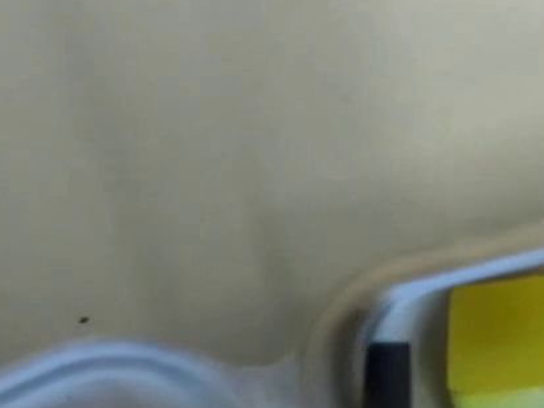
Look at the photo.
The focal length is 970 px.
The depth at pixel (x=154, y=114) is 8.0in.
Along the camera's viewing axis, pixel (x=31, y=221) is 8.5in out.
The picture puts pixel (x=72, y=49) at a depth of 8.0in.
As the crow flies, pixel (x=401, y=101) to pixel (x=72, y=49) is 2.6in.
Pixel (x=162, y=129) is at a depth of 8.0in.
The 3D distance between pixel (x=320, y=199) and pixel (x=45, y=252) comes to 2.4in.
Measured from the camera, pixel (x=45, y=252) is 8.5in away.
